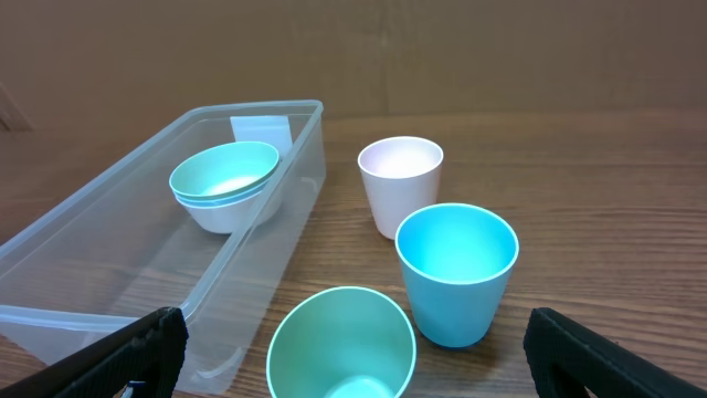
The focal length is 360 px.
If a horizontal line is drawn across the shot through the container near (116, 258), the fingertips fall below it.
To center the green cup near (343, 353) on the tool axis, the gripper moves 0.5 centimeters left and 11.6 centimeters down.
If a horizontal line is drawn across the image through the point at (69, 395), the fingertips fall above it.
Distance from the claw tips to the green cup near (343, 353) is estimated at 15.1 centimeters.
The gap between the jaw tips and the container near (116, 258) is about 34.3 centimeters.
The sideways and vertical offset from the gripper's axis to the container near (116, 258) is 23.1 centimeters left and 12.8 centimeters down.
